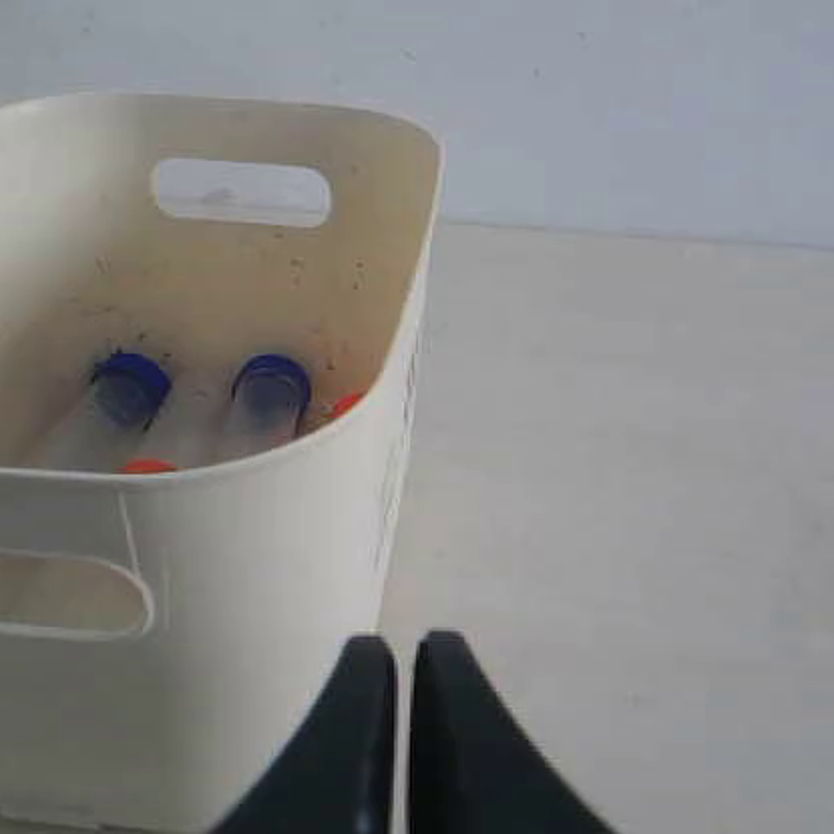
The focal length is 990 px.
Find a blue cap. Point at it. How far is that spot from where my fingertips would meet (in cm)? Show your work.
Where the fingertips would meet: pixel (408, 702), depth ≈ 12.0 cm
Blue cap: pixel (137, 366), depth ≈ 44.9 cm
Forward = object depth - fingertip depth = 44.9 - 12.0 = 32.9 cm
Right of the fingertips ≈ -12.4 cm
Down from the fingertips ≈ -6.5 cm
Straight-line distance = √(forward² + right² + down²) = √(32.9² + (-12.4)² + (-6.5)²) = 35.8 cm
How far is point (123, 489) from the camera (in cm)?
19.9
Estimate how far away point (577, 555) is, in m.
0.394
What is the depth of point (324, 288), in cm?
44.0
